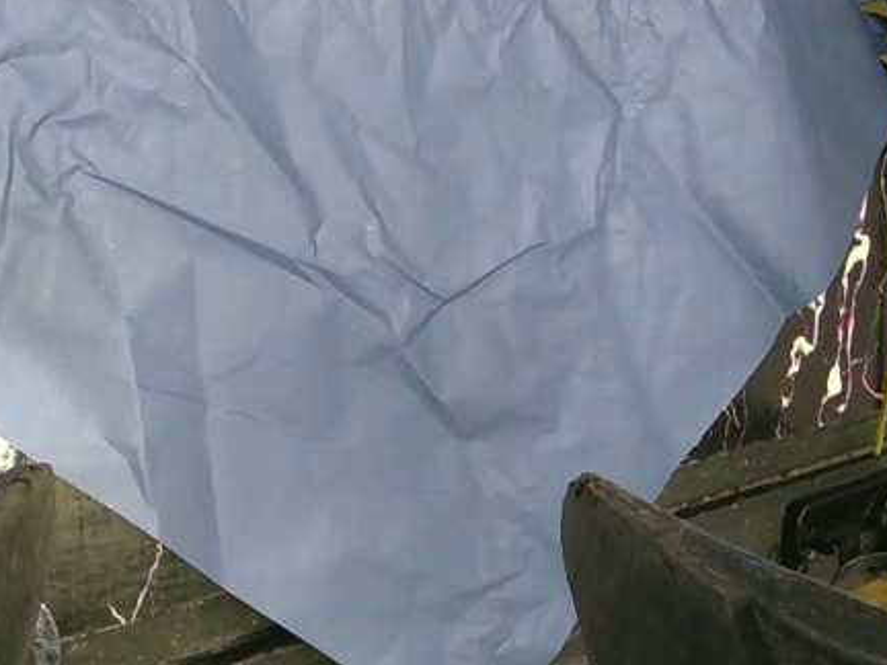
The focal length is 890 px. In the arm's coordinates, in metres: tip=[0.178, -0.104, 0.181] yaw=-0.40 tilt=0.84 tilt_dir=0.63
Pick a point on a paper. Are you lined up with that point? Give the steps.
Paper: at (325, 187)
Where the gripper would land if lowered straight down: (60, 356)
Error right in the image ≈ 0.098 m
Error up in the image ≈ 0.055 m
Image right, in the arm's axes = (cos(yaw), sin(yaw)) = (cos(-0.40), sin(-0.40)) = (0.921, -0.389)
Image up, in the arm's axes = (-sin(yaw), cos(yaw)) = (0.389, 0.921)
Move = error right × image right + error up × image up = 0.098 × (0.921, -0.389) + 0.055 × (0.389, 0.921) = (0.112, 0.013) m
Goal = tip + move = (0.178, -0.104) + (0.112, 0.013) = (0.290, -0.091) m
Distance to move = √(0.112² + 0.013²) = 0.113 m
Lined up (within 0.02 m)? 0.113 ≥ 0.02, so no
